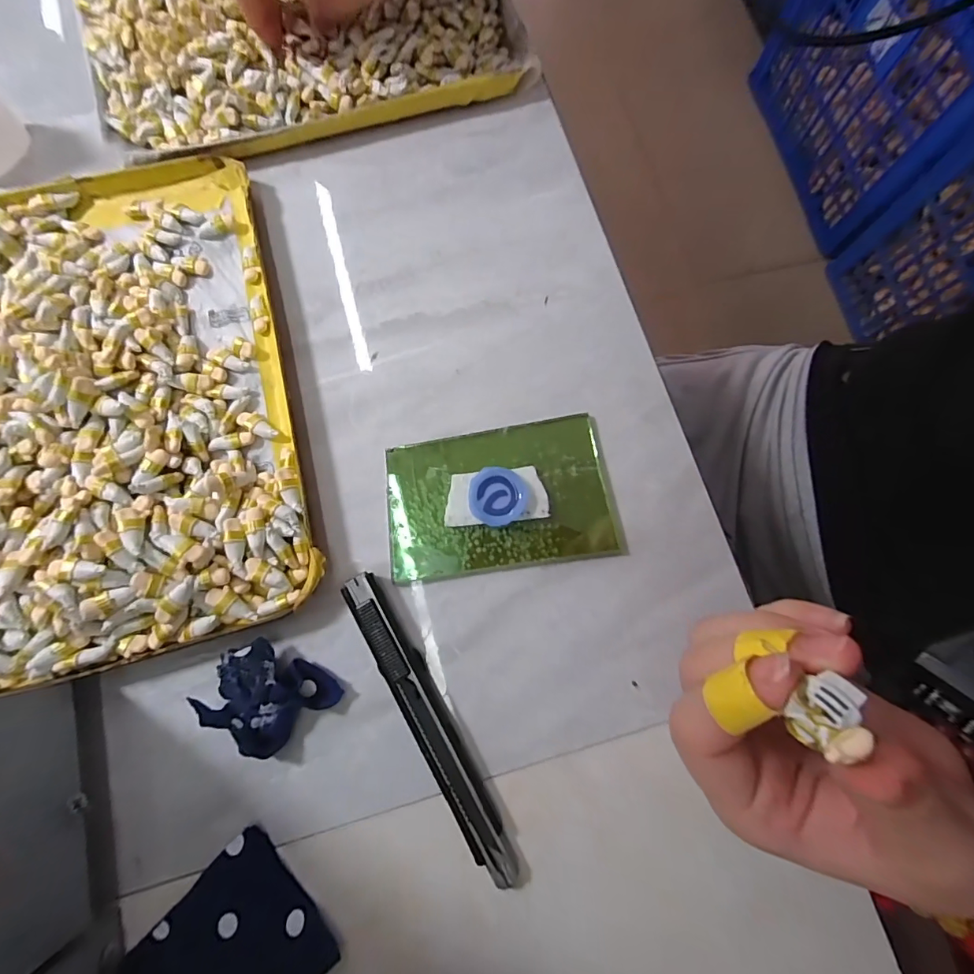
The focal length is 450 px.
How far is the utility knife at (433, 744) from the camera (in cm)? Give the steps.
Edges: (357, 575), (512, 887)
Real size across the line of sight ≈ 14.7 cm
Size in pixels = √((512 − 357)² + (887 − 575)²) = 348 px
Distance = focal length × real size / size in pixels = 450 × 14.7 / 348 = 19.0 cm
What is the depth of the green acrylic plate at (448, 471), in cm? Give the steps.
Edges: (387, 517), (611, 485)
Real size across the line of sight ≈ 10.6 cm
Size in pixels = √((611 − 387)² + (517 − 485)²) = 226 px
Distance = focal length × real size / size in pixels = 450 × 10.6 / 226 = 21.1 cm
